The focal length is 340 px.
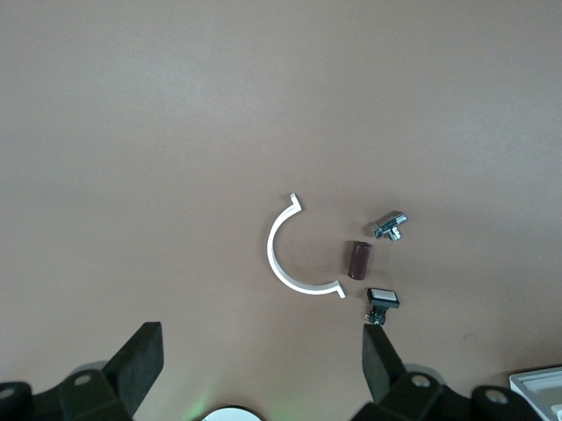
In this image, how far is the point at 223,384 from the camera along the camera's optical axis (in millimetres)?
663

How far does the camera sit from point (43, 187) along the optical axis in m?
0.593

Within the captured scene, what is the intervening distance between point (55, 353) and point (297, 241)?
53.0 cm

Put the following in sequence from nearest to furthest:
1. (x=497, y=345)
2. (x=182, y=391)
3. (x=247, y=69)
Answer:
1. (x=247, y=69)
2. (x=497, y=345)
3. (x=182, y=391)

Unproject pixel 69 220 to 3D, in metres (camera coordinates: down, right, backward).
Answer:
(0.011, -0.383, -0.605)

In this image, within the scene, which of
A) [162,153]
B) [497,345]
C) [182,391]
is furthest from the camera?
[182,391]

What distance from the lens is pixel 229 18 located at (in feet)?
1.713

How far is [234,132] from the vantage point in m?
0.559

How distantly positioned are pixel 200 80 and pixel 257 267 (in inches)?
12.89

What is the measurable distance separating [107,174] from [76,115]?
10.7 cm

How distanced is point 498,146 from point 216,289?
53.6cm

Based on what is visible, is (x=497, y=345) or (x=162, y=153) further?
(x=497, y=345)

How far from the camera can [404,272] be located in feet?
1.961

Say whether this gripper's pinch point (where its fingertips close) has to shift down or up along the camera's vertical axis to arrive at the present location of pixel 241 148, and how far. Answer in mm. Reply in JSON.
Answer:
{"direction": "up", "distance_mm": 171}

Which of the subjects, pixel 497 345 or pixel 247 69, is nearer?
pixel 247 69

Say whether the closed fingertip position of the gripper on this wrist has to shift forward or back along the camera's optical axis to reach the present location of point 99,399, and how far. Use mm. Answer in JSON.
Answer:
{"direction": "back", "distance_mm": 61}

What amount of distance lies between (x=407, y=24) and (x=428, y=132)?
16.8cm

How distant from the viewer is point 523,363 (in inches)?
24.63

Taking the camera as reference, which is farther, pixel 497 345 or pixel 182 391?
pixel 182 391

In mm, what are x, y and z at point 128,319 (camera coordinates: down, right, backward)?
(200, -294, -642)

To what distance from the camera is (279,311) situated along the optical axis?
624 millimetres

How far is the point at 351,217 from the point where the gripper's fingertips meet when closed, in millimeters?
438

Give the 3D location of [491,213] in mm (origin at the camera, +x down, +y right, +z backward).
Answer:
(-1, 349, -569)

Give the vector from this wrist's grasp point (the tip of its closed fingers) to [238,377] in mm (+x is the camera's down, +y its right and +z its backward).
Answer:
(255, -78, -494)

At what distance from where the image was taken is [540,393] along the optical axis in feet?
1.982

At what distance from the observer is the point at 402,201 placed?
0.571 m

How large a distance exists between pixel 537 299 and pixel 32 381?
0.976m
